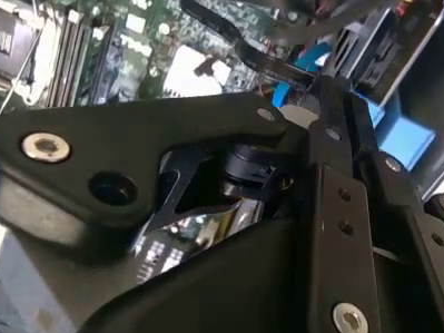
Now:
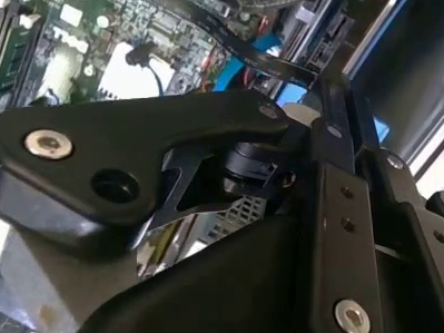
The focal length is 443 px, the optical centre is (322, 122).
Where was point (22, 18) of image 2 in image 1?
[95, 31]
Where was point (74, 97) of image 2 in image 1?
[141, 96]
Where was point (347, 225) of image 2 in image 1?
on the gripper
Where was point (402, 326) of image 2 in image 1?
on the gripper
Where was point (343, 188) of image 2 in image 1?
on the gripper
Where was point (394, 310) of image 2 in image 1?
on the gripper
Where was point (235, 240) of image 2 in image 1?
on the gripper
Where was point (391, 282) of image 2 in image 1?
on the gripper
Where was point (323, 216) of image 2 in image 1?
on the gripper
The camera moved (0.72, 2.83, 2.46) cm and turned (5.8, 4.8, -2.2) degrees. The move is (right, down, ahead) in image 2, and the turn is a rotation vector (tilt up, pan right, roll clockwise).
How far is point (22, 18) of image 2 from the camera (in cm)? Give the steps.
Match in image 1: (95, 31)
Lens distortion: small
With the camera's turn undone = (95, 31) rotated by (-5.8, -4.8, 2.2) degrees = (53, 64)
Parallax in y = 64 - 18 = 46 px
Pixels from centre = 64 - 122 = -58 px
Depth = (focal length * move down - pixels from centre * move ahead) / parallax = (443 * 2.83 - (-58) * 2.46) / 46 = (1253.69 - (-142.68)) / 46 = 1396.37 / 46 = 30.4 cm
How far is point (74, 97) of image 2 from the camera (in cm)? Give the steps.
Match in image 1: (141, 96)
Lens distortion: small
With the camera's turn undone = (141, 96) rotated by (-5.8, -4.8, 2.2) degrees = (97, 133)
Parallax in y = 133 - 97 = 36 px
Pixels from centre = 133 - 122 = 11 px
Depth = (focal length * move down - pixels from centre * move ahead) / parallax = (443 * 2.83 - 11 * 2.46) / 36 = (1253.69 - 27.06) / 36 = 1226.63 / 36 = 34.1 cm
